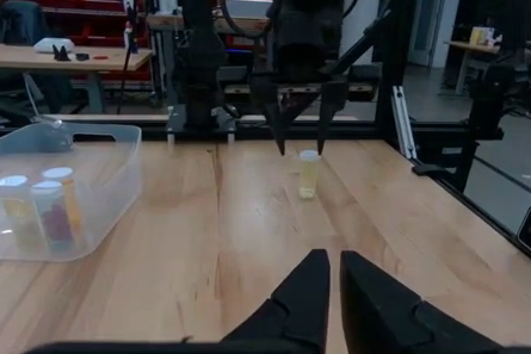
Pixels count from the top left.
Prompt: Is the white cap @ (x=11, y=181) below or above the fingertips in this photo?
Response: In the photo, the white cap @ (x=11, y=181) is above the fingertips.

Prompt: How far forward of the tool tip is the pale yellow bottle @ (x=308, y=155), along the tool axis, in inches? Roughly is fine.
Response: Projected onto the approach axis, the distance from the fingertips to the pale yellow bottle @ (x=308, y=155) comes to 15 in.

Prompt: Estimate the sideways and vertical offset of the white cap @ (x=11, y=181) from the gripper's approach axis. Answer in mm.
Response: To line the gripper up with the white cap @ (x=11, y=181) in its own frame, it should move 291 mm left and 48 mm down.

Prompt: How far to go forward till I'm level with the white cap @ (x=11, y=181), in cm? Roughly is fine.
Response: In the gripper's forward direction, the gap from the tips to the white cap @ (x=11, y=181) measures 25 cm.

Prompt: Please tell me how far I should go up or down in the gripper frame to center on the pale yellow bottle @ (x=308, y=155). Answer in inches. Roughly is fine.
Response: In gripper coordinates, the vertical correction needed to align with the pale yellow bottle @ (x=308, y=155) is 2 in down.

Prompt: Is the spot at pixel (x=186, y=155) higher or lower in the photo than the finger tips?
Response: In the photo, the spot at pixel (x=186, y=155) appears higher than the finger tips.

